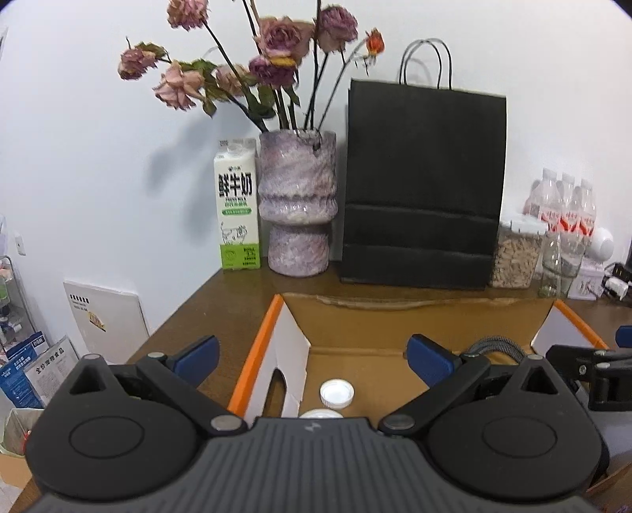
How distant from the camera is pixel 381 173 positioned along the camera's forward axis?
42.5 cm

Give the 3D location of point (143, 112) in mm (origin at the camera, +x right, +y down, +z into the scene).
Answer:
(-405, -360, 546)

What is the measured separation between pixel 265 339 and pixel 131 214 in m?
0.634

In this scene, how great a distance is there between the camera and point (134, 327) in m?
0.789

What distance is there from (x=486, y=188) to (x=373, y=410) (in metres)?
0.362

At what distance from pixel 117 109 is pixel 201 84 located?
1.415 feet

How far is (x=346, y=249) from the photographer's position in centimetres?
47.2

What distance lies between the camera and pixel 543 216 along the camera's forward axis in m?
0.436

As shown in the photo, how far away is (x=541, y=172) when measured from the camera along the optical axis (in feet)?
1.497

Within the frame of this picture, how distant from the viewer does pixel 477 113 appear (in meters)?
0.354

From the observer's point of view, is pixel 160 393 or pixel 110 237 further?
pixel 110 237

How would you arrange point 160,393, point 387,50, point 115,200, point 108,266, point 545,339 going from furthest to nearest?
point 108,266
point 115,200
point 387,50
point 545,339
point 160,393

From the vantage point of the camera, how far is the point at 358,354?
307 millimetres

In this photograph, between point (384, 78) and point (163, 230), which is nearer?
point (384, 78)

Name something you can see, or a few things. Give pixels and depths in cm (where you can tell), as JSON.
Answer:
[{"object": "open cardboard box", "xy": [257, 355], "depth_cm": 20.4}, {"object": "milk carton", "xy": [237, 205], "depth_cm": 49.3}, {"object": "small white cap", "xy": [337, 395], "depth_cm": 24.4}, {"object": "white cup", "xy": [320, 413]}, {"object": "black paper bag", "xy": [423, 186], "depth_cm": 42.0}]

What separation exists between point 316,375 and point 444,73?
54.8 centimetres

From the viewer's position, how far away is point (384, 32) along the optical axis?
41.7cm

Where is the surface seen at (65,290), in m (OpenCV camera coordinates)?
(-0.933, 0.100, 0.812)
